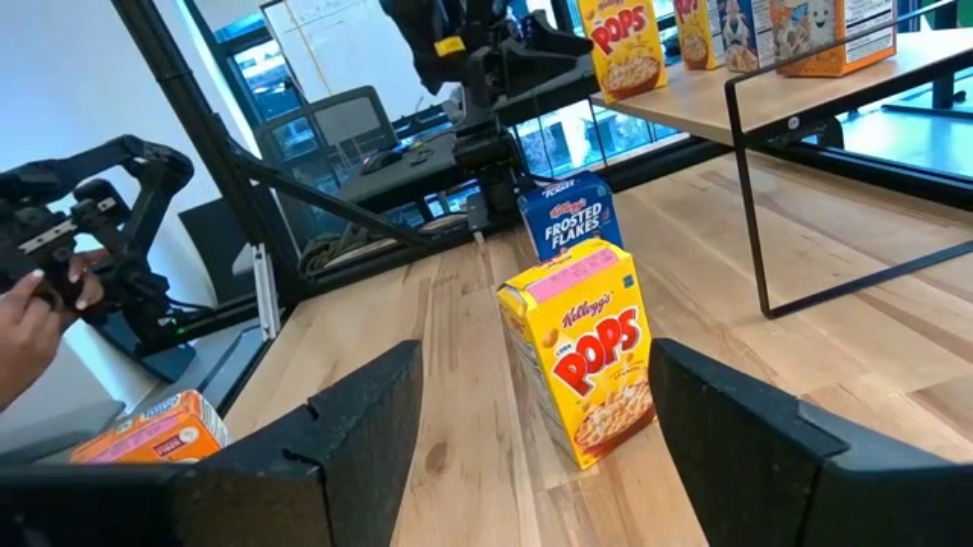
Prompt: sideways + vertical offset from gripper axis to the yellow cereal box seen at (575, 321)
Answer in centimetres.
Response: 3.3 centimetres right, then 6.5 centimetres down

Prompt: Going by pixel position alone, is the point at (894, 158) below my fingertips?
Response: no

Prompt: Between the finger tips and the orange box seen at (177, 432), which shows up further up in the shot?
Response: the finger tips

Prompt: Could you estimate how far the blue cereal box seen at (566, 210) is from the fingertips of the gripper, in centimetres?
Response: 32.0 centimetres

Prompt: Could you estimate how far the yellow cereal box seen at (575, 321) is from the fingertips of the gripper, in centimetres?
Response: 16.9 centimetres

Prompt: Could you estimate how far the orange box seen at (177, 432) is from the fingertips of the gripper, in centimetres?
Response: 26.6 centimetres

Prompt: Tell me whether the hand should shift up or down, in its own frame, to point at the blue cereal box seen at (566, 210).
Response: down

